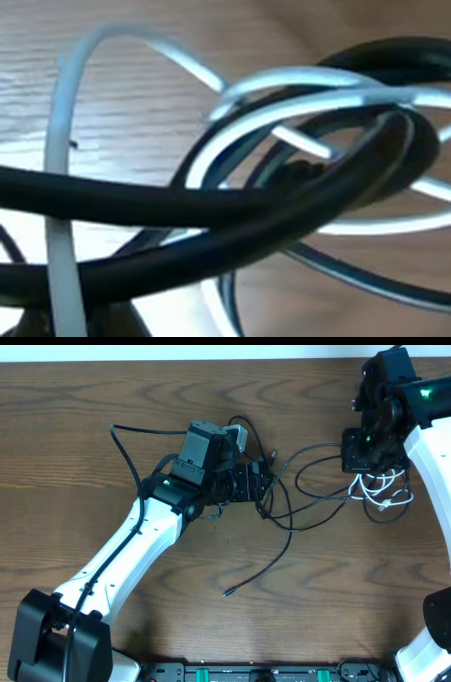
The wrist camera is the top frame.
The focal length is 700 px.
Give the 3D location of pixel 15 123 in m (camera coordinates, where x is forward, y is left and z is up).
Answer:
(0.284, 0.088, 0.019)

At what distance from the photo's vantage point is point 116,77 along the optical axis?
28.4 centimetres

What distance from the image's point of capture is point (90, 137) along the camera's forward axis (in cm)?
29.2

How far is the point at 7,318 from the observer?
321 mm

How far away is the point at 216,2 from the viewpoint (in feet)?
0.913

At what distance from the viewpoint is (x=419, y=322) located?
350mm

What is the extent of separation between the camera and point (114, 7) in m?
0.272

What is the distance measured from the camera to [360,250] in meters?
0.331

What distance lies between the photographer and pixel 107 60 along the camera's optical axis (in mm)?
280

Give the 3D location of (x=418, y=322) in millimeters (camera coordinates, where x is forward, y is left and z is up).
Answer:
(350, -83, -69)

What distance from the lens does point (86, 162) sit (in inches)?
11.69
